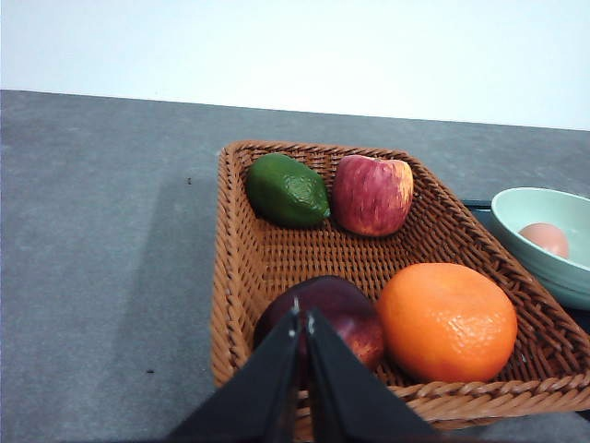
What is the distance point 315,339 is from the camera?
104 mm

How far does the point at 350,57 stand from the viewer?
68.7 cm

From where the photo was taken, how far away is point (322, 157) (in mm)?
417

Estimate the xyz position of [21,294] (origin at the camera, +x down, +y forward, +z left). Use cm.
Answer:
(5.0, 28.5, 19.4)

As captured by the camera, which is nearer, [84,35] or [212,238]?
[212,238]

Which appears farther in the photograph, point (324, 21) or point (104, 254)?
point (324, 21)

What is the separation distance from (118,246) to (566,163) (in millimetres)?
652

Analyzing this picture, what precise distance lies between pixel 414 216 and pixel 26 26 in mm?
600

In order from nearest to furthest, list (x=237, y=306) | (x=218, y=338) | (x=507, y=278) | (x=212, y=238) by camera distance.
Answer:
(x=218, y=338), (x=237, y=306), (x=507, y=278), (x=212, y=238)

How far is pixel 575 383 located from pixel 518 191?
235 mm

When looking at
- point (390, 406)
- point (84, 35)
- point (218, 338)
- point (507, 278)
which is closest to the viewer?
point (390, 406)

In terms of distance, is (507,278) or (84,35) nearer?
(507,278)

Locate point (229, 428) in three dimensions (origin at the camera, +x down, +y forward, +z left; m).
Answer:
(0.035, 0.071, 0.013)

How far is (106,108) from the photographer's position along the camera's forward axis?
2.036 ft

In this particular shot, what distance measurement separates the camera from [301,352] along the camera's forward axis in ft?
0.37

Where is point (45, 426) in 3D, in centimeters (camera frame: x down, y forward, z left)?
(10.4, 21.1, 13.2)

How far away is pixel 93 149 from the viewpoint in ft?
1.62

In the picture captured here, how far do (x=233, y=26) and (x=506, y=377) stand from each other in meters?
0.59

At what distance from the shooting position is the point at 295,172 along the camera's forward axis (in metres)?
0.36

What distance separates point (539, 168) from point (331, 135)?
0.31 meters

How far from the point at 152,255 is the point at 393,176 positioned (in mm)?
206

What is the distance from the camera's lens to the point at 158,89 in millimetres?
667

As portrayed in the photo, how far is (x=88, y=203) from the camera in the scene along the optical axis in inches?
15.46
